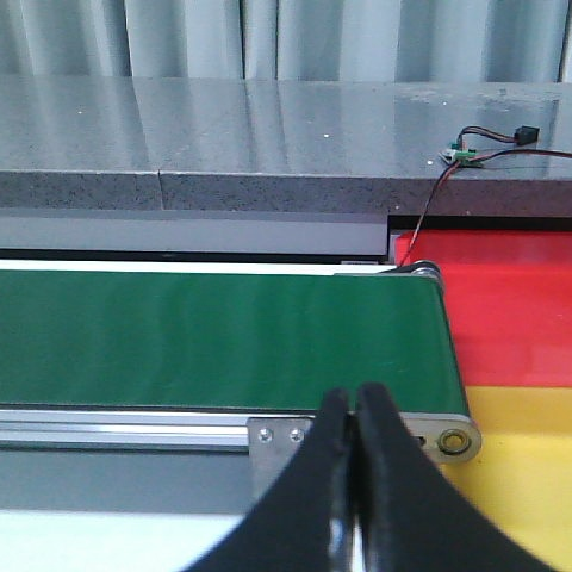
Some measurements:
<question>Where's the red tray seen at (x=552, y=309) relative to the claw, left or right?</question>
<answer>right</answer>
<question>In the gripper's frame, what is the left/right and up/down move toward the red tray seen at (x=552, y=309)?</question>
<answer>right 17.9 cm and down 14.1 cm</answer>
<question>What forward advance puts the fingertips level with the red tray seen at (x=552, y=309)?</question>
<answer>about 37.4 cm</answer>
